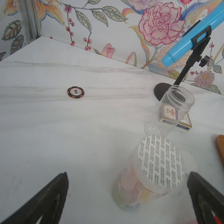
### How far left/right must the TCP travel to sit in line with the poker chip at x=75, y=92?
Just about 136 millimeters left.

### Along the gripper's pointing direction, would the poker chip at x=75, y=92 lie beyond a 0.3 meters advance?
No

